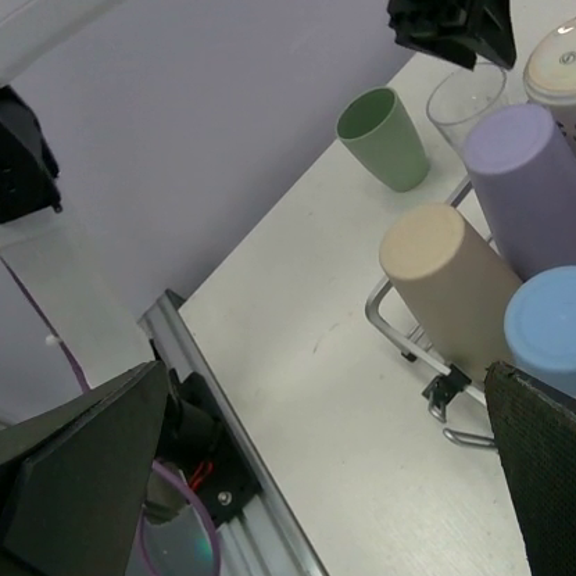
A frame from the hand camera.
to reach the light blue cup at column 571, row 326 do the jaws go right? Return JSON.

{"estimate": true}

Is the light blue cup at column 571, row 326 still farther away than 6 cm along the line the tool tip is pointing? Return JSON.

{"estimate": true}

